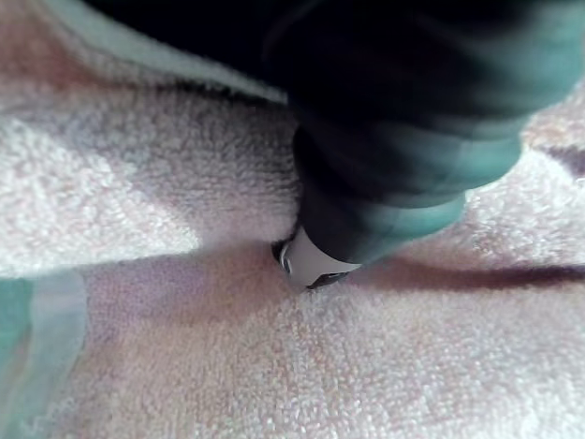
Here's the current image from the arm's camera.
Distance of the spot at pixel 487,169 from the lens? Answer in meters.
~0.063 meters
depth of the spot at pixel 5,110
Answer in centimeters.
~9.6 centimeters
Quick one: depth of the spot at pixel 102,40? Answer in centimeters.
~8.5 centimeters
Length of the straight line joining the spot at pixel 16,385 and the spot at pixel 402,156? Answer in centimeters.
~17.6 centimeters
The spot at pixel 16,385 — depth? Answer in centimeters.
~12.1 centimeters
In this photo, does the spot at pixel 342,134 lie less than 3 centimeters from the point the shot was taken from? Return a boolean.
False
